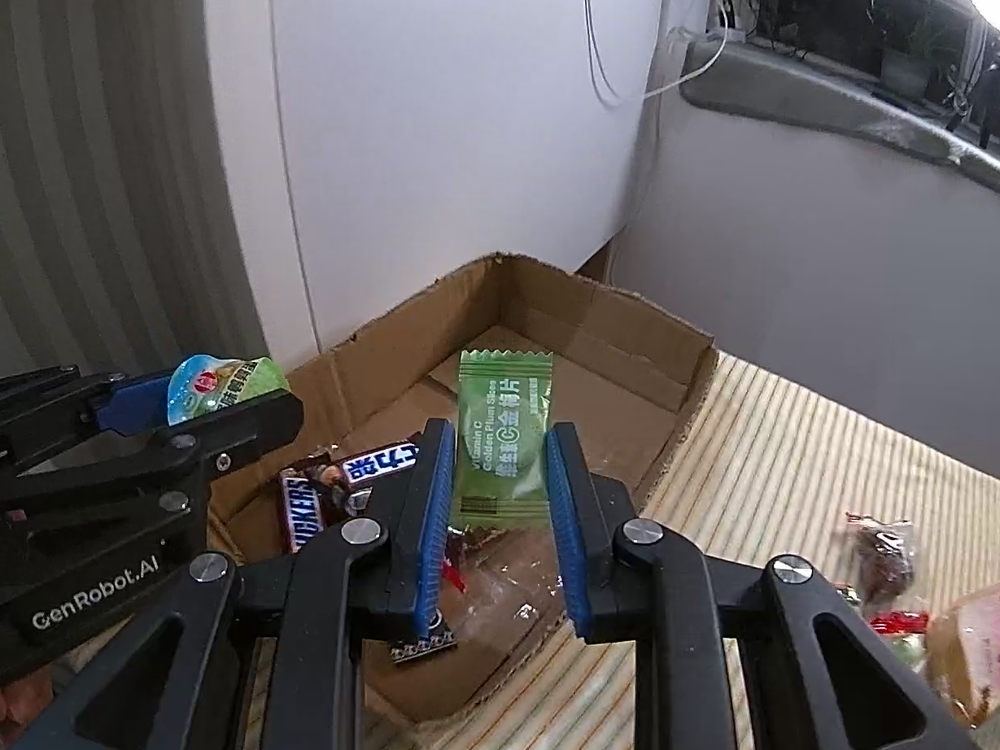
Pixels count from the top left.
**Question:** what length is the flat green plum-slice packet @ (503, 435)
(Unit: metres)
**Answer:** Estimated 0.042 m.

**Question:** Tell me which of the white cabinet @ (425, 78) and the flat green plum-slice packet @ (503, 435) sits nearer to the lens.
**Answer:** Closer: the flat green plum-slice packet

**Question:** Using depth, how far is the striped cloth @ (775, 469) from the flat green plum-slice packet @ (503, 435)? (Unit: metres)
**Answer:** Around 0.244 m, point to point.

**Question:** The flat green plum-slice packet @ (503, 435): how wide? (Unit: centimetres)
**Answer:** Around 1.9 cm, I'd say.

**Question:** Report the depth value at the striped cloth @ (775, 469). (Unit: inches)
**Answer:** Somewhere near 10.4 in.

